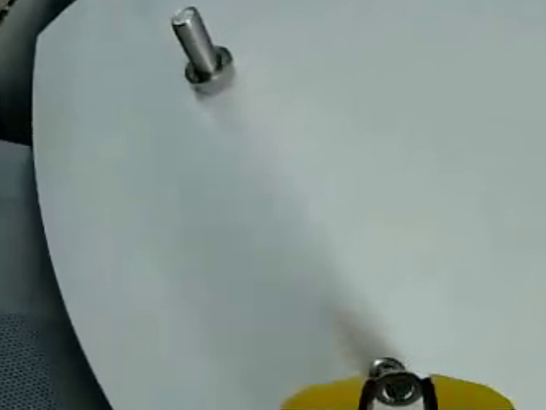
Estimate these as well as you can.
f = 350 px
What distance is point [218, 92] from the camera at?
=> 0.250 metres
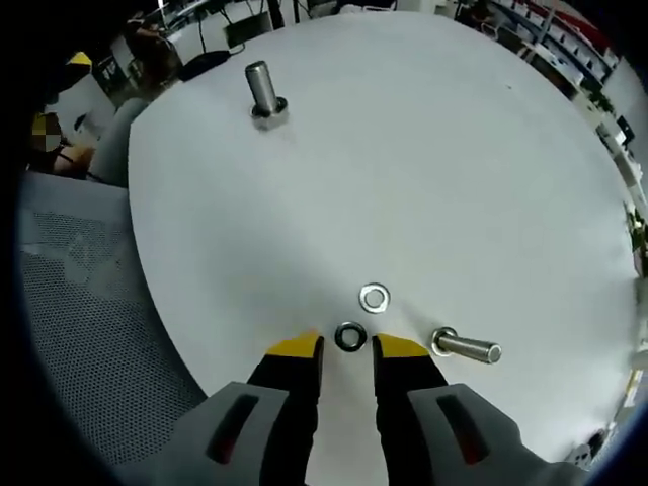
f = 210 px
What distance is point [329, 393] from the camera at?
=> 0.113 metres
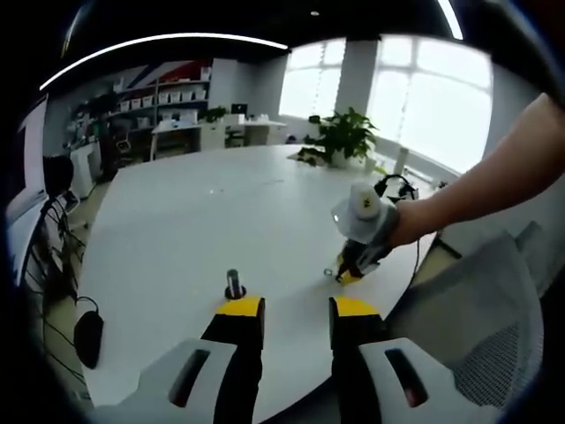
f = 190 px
What distance is point [161, 187] from the camera at?
=> 0.574 metres
